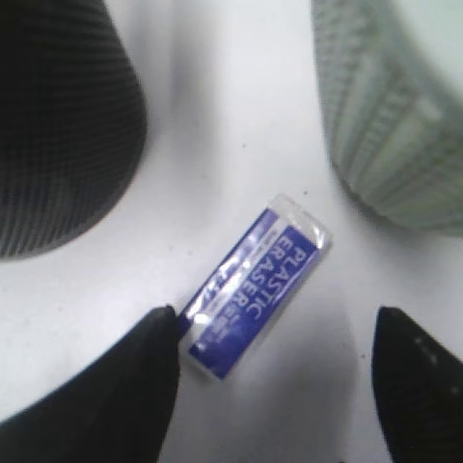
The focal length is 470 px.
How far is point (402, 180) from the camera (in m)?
0.080
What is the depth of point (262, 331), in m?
0.135
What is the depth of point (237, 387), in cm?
13.2
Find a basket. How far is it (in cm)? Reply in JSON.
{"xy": [419, 145], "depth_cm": 6.4}
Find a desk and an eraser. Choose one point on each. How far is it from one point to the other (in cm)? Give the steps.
Desk: at (246, 135), depth ≈ 14.6 cm
Eraser: at (257, 284), depth ≈ 13.2 cm
Gap across the image ≈ 4.4 cm
Depth gap = 14.6 − 13.2 = 1.4 cm
Distance = √(gap across the image² + depth gap²) = √(4.4² + 1.4²) = 4.6 cm
